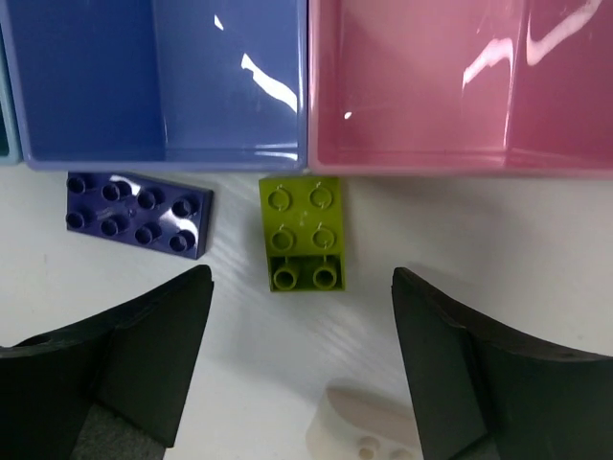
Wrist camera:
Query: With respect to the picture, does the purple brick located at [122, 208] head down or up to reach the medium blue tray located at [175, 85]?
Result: up
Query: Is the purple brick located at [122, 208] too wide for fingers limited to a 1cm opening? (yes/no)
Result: yes
